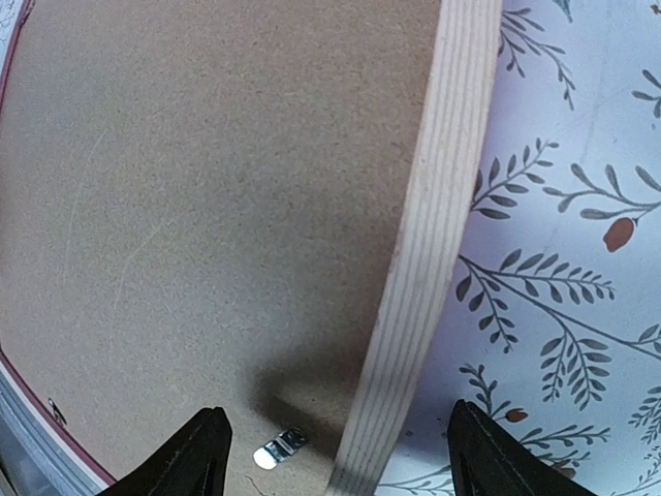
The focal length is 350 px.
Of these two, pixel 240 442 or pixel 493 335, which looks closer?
pixel 493 335

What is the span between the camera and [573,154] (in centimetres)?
7.6

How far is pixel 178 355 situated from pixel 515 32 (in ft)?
0.51

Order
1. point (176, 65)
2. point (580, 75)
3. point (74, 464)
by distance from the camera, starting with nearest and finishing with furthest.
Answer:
point (580, 75), point (176, 65), point (74, 464)

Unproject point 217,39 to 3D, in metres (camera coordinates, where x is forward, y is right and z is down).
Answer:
(0.100, -0.039, -0.069)

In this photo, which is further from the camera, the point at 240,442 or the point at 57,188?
the point at 57,188

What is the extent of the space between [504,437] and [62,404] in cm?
24.4

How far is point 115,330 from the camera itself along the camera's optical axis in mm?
131

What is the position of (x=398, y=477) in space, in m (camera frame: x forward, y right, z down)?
(0.103, 0.023, 0.080)

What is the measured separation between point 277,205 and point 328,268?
0.02 m

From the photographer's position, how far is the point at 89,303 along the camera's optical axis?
136mm

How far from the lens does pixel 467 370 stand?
0.09 metres

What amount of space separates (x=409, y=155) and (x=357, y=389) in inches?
2.58

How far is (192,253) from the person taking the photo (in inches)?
4.34

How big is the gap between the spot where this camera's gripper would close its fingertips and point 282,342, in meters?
0.03

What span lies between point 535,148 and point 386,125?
0.133 feet

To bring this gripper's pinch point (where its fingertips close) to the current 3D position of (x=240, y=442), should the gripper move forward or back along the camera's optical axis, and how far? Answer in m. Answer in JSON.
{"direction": "forward", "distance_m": 0.020}

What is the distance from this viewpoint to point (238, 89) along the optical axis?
0.10 meters

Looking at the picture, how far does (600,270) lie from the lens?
7.7cm

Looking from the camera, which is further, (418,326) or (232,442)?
(232,442)

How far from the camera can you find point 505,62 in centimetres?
8.0

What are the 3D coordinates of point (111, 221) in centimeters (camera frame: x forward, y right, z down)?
(12.4, -9.0, -1.0)

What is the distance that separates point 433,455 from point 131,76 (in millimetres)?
178

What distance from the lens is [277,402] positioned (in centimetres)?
10.6

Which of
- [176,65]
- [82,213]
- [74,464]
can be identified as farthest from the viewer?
[74,464]

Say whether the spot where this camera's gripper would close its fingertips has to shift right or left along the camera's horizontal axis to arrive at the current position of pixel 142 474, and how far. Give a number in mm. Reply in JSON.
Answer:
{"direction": "left", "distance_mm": 42}

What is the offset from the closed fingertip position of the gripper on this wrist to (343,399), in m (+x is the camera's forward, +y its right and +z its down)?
(0.005, 0.002, -0.007)
